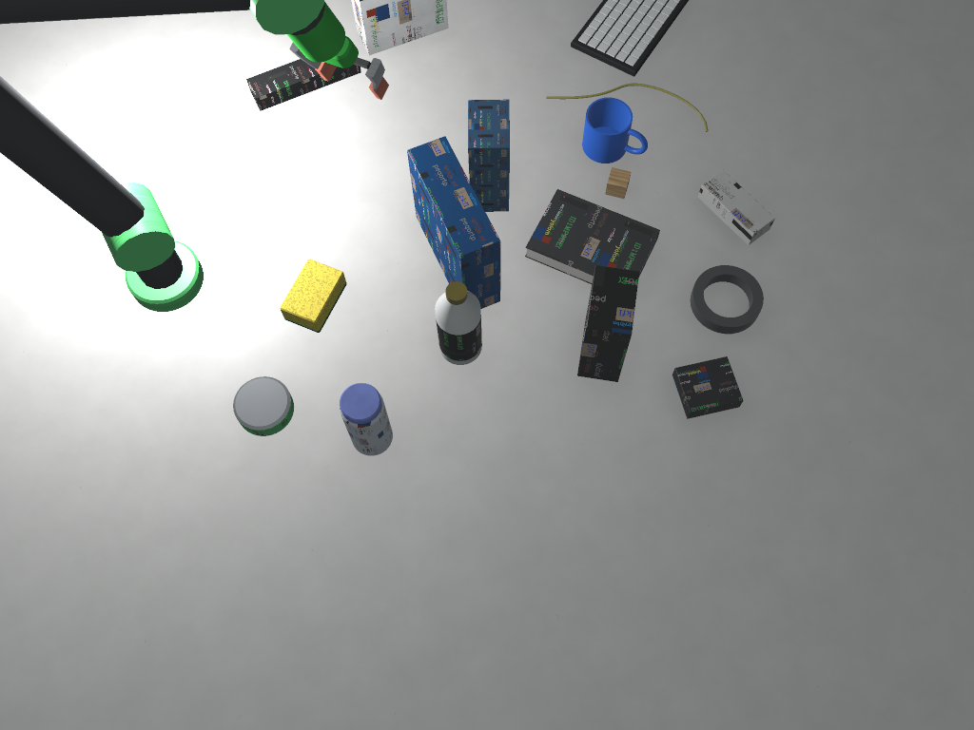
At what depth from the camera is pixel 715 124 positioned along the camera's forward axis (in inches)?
65.64

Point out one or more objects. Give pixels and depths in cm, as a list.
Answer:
- book (589, 239): 154.4 cm
- box (490, 152): 145.2 cm

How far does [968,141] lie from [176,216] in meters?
1.339

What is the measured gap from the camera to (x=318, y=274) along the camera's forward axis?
59.50 inches

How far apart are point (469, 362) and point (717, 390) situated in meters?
0.374

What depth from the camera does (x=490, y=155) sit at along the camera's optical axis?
57.40 inches

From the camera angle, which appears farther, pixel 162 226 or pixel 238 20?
pixel 238 20

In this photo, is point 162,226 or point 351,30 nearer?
point 162,226

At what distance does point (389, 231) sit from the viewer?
1.587m

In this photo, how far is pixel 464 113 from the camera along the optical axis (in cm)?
168.2

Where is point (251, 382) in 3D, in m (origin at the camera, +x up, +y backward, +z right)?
(-0.026, -1.442, -0.350)

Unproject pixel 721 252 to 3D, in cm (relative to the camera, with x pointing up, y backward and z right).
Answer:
(18.2, -156.4, 37.8)

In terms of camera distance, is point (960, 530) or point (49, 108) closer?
point (960, 530)

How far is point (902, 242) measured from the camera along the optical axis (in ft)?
5.145

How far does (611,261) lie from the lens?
5.008 ft

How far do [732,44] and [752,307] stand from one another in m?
0.544

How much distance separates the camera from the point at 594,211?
1565 mm

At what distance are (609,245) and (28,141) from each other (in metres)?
0.838
